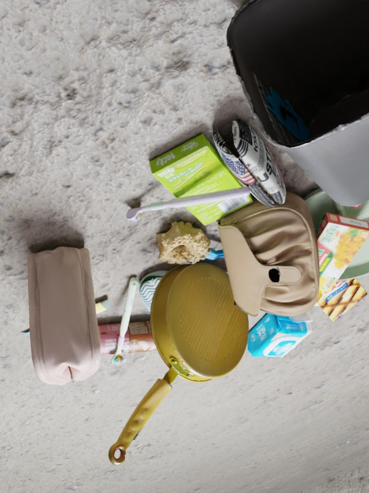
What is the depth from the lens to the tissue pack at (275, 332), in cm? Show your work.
Opposite edges: (249, 332), (310, 332)
Real span parallel to the image plane ≈ 12.9 cm
Apparent span = 310 - 249 = 61 px
Focal length ≈ 630 px
Depth = focal length × real span / apparent span = 630 × 12.9 / 61 = 133.2 cm
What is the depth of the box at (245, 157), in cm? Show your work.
Opposite edges: (231, 121), (285, 202)
Real span parallel to the image plane ≈ 13.1 cm
Apparent span = √((285 - 231)² + (202 - 121)²) = 97 px
Depth = focal length × real span / apparent span = 630 × 13.1 / 97 = 85.1 cm
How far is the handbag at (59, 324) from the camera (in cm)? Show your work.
Opposite edges: (57, 247), (69, 382)
Real span parallel to the image plane ≈ 21.1 cm
Apparent span = √((69 - 57)² + (382 - 247)²) = 136 px
Depth = focal length × real span / apparent span = 630 × 21.1 / 136 = 97.7 cm
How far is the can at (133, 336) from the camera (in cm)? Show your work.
Opposite edges: (99, 340), (152, 335)
Real span parallel to the image plane ≈ 9.9 cm
Apparent span = √((152 - 99)² + (340 - 335)²) = 53 px
Depth = focal length × real span / apparent span = 630 × 9.9 / 53 = 117.7 cm
